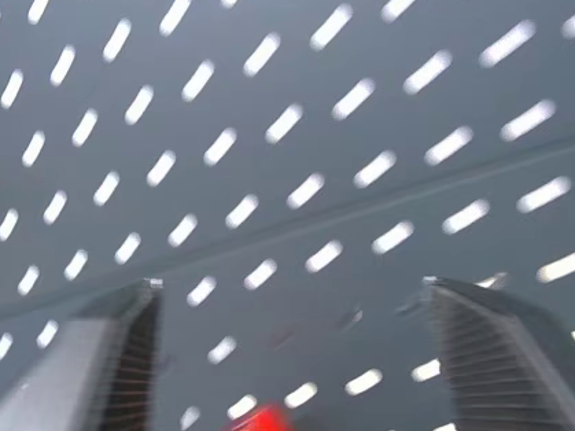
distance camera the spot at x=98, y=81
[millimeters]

Roughly 174 mm

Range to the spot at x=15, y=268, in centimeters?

Roughly 18.3 cm

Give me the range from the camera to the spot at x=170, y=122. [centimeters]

Roughly 17.4 cm

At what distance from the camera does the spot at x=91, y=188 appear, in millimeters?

Roughly 178 mm

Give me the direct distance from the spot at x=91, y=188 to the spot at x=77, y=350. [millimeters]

Roughly 117 mm

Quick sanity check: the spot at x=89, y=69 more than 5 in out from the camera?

Yes

